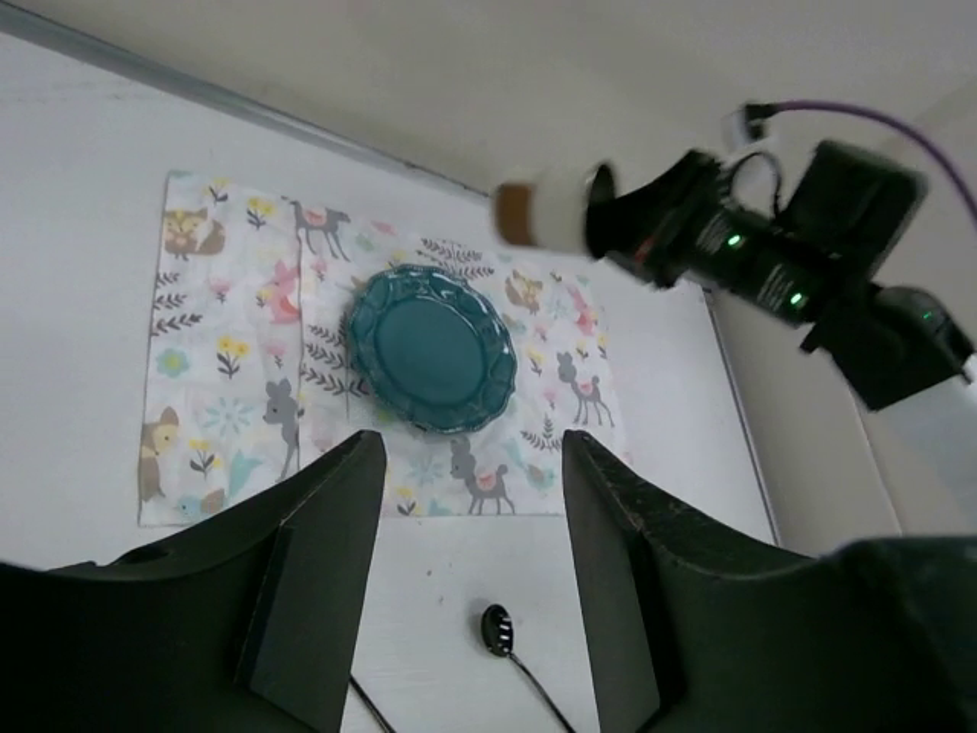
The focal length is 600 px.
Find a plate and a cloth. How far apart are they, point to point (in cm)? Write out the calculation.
Plate: pixel (432, 350), depth ≈ 66.6 cm
Cloth: pixel (255, 390), depth ≈ 54.3 cm
Difference in the image plane ≈ 15.5 cm
Depth difference = 66.6 − 54.3 = 12.3 cm
Distance = √(difference in the image plane² + depth difference²) = √(15.5² + 12.3²) = 19.8 cm
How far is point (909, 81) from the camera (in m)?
0.766
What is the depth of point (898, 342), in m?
0.353
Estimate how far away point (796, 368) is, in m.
0.954
